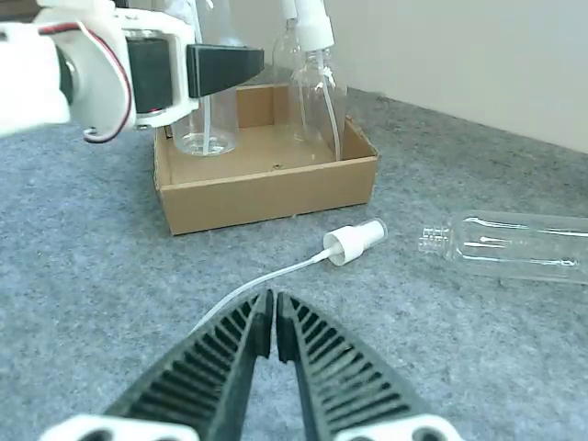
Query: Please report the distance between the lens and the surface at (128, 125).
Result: Looks like 0.180 m.
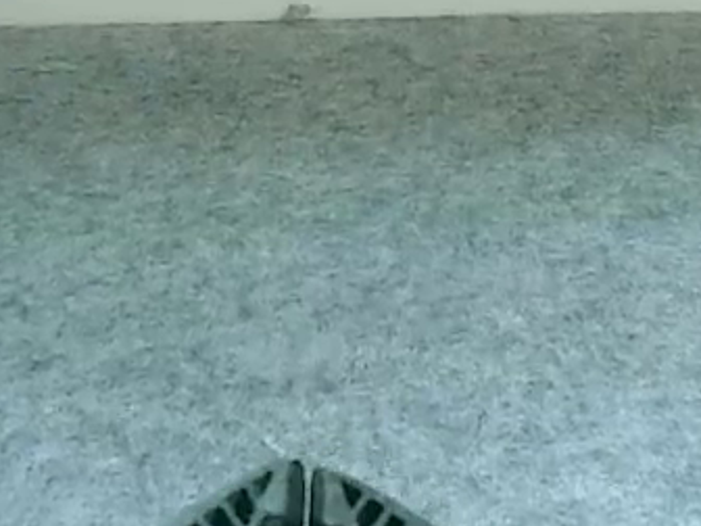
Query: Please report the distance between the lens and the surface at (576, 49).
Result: Looks like 0.399 m.
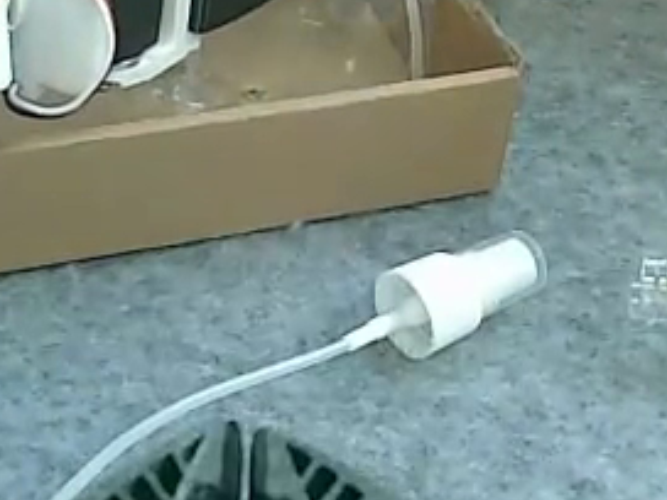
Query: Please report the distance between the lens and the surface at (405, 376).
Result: Looks like 0.264 m.
